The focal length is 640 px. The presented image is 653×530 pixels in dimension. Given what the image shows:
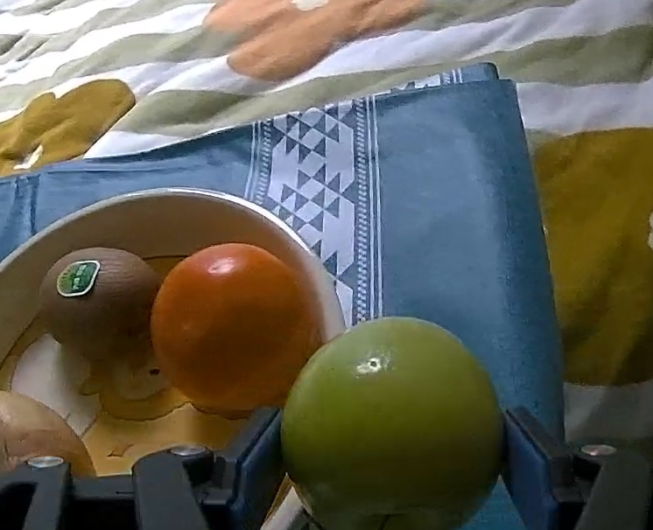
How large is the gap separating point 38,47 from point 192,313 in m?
0.93

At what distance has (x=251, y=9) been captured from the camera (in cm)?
81.0

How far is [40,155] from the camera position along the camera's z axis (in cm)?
74.6

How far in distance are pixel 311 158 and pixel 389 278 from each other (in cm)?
9.2

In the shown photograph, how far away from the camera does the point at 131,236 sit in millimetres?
300

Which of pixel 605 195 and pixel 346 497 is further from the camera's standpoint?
pixel 605 195

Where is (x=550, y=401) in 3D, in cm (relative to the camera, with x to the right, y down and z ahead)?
(7.7, 4.8, 21.5)

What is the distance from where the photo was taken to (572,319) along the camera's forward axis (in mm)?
459

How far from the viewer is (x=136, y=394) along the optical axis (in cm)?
26.4

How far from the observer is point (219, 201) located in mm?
280

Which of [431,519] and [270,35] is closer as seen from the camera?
[431,519]

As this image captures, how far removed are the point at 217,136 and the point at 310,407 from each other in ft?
0.89

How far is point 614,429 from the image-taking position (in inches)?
17.64

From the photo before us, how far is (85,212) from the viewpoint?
298 mm

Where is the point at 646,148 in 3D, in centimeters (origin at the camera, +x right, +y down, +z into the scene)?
(27.1, -10.1, 50.4)

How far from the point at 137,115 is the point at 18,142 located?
0.19 metres

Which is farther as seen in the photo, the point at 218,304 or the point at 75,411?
the point at 75,411

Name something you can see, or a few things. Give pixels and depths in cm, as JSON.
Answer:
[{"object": "green apple", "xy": [393, 428], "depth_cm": 11.4}]
